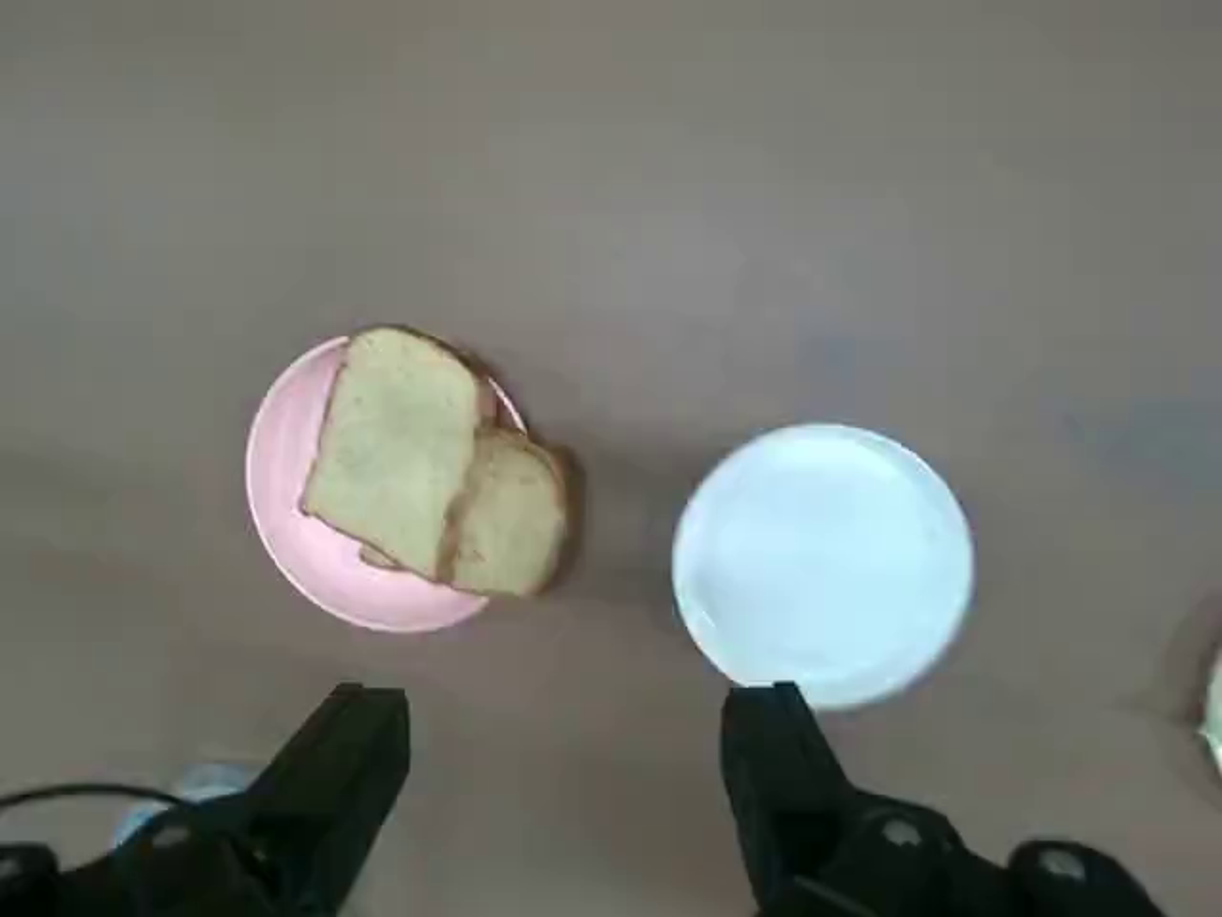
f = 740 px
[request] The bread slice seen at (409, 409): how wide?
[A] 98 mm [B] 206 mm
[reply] A
